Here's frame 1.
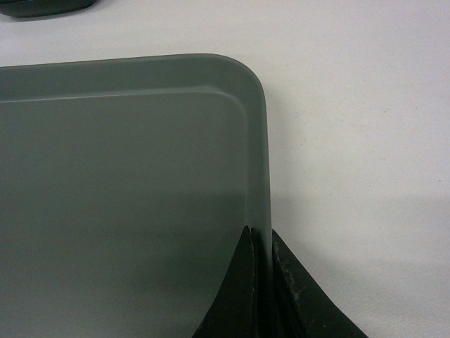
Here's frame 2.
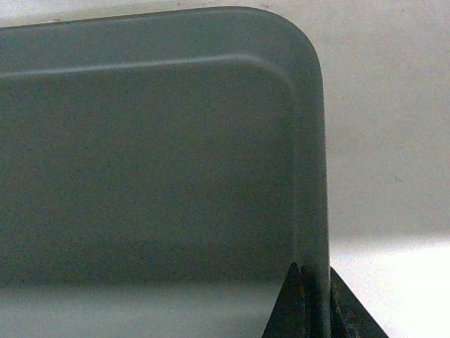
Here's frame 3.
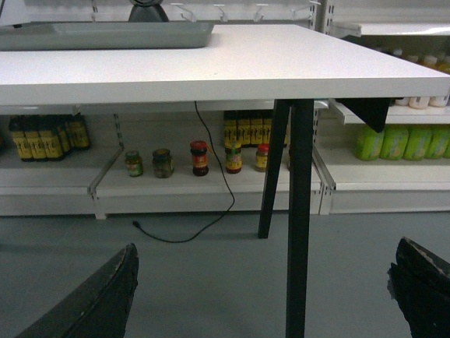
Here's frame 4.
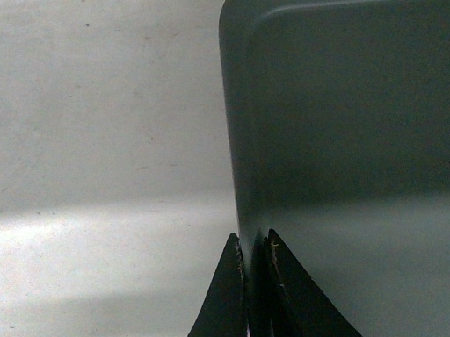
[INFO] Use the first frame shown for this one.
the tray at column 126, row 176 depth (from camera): 5 inches
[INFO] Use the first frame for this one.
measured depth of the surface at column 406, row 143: 5 inches
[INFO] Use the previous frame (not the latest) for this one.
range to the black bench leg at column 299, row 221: 24 inches
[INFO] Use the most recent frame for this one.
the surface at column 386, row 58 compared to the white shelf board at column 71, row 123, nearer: the surface at column 386, row 58
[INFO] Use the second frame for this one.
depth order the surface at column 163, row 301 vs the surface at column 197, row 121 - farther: the surface at column 197, row 121
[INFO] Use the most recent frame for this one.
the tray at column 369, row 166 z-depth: 5 inches
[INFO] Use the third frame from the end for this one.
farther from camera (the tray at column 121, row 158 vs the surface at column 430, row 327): the surface at column 430, row 327
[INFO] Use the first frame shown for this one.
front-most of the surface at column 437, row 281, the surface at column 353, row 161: the surface at column 437, row 281
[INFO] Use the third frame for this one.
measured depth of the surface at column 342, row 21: 51 inches
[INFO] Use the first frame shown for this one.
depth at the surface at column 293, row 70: 7 inches
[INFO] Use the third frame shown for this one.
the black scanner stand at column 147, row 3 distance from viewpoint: 32 inches
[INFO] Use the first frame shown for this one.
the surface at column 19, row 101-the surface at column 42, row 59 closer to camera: the surface at column 19, row 101
